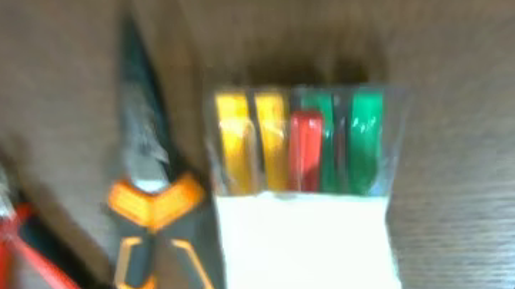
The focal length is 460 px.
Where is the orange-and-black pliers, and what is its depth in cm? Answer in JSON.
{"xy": [160, 204], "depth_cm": 18.0}
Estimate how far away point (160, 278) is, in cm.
21.5
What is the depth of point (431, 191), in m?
0.182
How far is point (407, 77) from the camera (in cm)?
17.0
